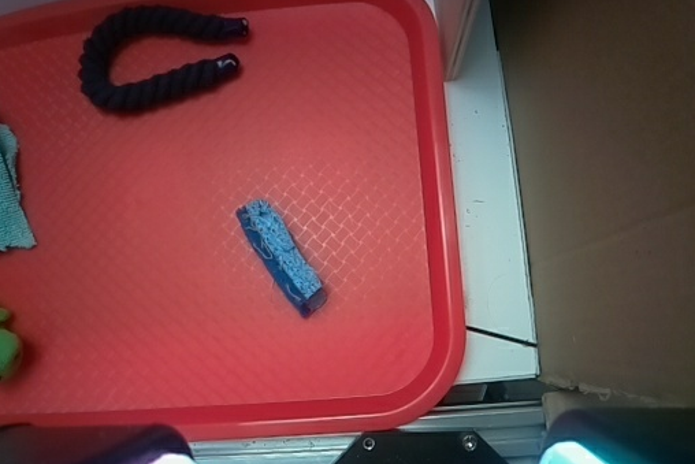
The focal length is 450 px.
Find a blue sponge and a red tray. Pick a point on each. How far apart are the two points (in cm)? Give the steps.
Blue sponge: at (263, 227), depth ≈ 27.0 cm
Red tray: at (153, 318), depth ≈ 28.3 cm
Gap in the image plane ≈ 9.1 cm
Depth gap = 28.3 - 27.0 = 1.3 cm
Distance = √(gap in the image plane² + depth gap²) = √(9.1² + 1.3²) = 9.2 cm
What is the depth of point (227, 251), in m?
0.29
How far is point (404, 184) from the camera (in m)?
0.29
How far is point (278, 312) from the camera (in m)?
0.28
